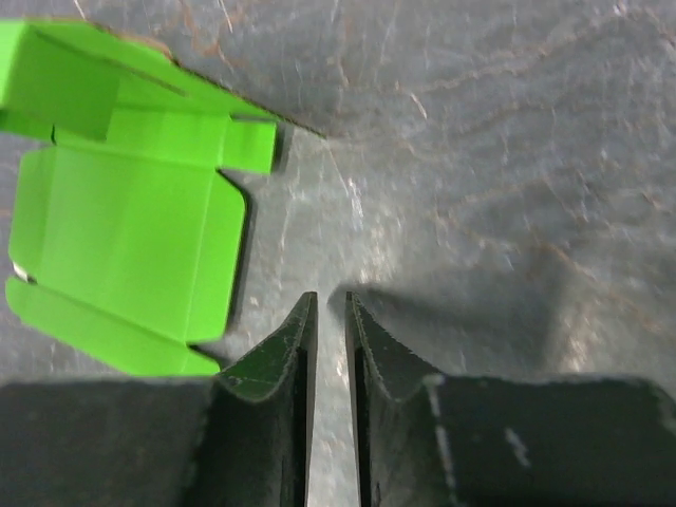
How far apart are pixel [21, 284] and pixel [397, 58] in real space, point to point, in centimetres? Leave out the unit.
24.8

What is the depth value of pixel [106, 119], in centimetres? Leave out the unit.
12.9

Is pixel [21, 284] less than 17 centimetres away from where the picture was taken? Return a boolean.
false

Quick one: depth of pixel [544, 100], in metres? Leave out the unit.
0.128

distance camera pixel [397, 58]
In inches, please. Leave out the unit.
5.8

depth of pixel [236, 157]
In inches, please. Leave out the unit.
6.8

